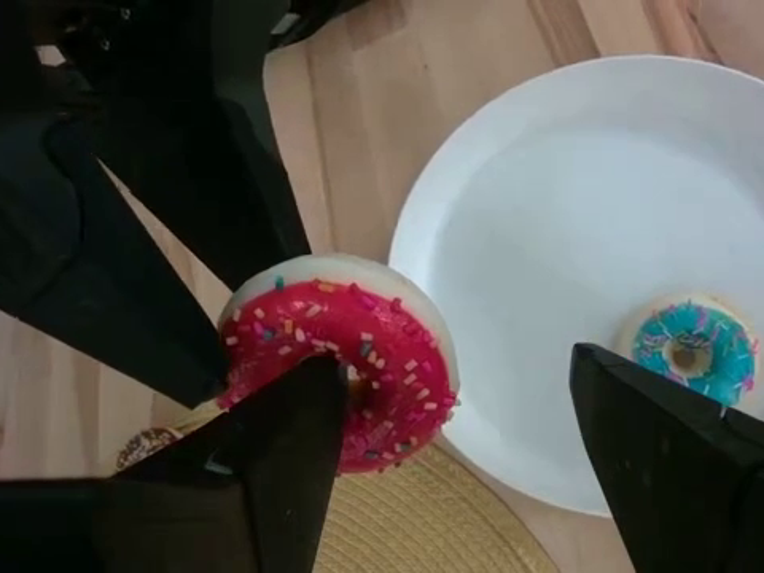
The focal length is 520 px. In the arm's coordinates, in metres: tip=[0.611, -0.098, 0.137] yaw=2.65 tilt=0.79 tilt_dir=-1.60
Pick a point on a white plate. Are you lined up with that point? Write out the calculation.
White plate: at (643, 180)
Going straight down, the gripper lands at: (470, 371)
Gap right in the image ~ 0.042 m
Gap up in the image ~ 0.103 m
Image right, in the arm's axes = (cos(yaw), sin(yaw)) = (cos(2.65), sin(2.65)) = (-0.882, 0.472)
Image up, in the arm's axes = (-sin(yaw), cos(yaw)) = (-0.472, -0.882)
Move = gap right * image right + gap up * image up = 0.042 * (-0.882, 0.472) + 0.103 * (-0.472, -0.882) = (-0.086, -0.071) m
Target = tip + move = (0.611, -0.098) + (-0.086, -0.071) = (0.525, -0.169) m
Length of the move = sqrt((-0.086)**2 + (-0.071)**2) = 0.112 m
Lined up (within 0.02 m)? 0.112 >= 0.02, so no
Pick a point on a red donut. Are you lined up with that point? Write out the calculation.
Red donut: at (330, 303)
Going straight down, the gripper lands at: (470, 371)
Gap right in the image ~ -0.015 m
Gap up in the image ~ 0.009 m
Image right, in the arm's axes = (cos(yaw), sin(yaw)) = (cos(2.65), sin(2.65)) = (-0.882, 0.472)
Image up, in the arm's axes = (-sin(yaw), cos(yaw)) = (-0.472, -0.882)
Move = gap right * image right + gap up * image up = -0.015 * (-0.882, 0.472) + 0.009 * (-0.472, -0.882) = (0.009, -0.015) m
Target = tip + move = (0.611, -0.098) + (0.009, -0.015) = (0.620, -0.113) m
Length of the move = sqrt(0.009**2 + (-0.015)**2) = 0.017 m
Lined up (within 0.02 m)? 0.017 < 0.02, so yes
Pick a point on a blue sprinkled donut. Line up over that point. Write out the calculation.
Blue sprinkled donut: at (686, 339)
Going straight down, the gripper lands at: (470, 371)
Gap right in the image ~ 0.048 m
Gap up in the image ~ 0.026 m
Image right, in the arm's axes = (cos(yaw), sin(yaw)) = (cos(2.65), sin(2.65)) = (-0.882, 0.472)
Image up, in the arm's axes = (-sin(yaw), cos(yaw)) = (-0.472, -0.882)
Move = gap right * image right + gap up * image up = 0.048 * (-0.882, 0.472) + 0.026 * (-0.472, -0.882) = (-0.055, 0.000) m
Target = tip + move = (0.611, -0.098) + (-0.055, 0.000) = (0.556, -0.098) m
Length of the move = sqrt((-0.055)**2 + 0.000**2) = 0.055 m
Already lined up (within 0.02 m)? 0.055 >= 0.02, so no
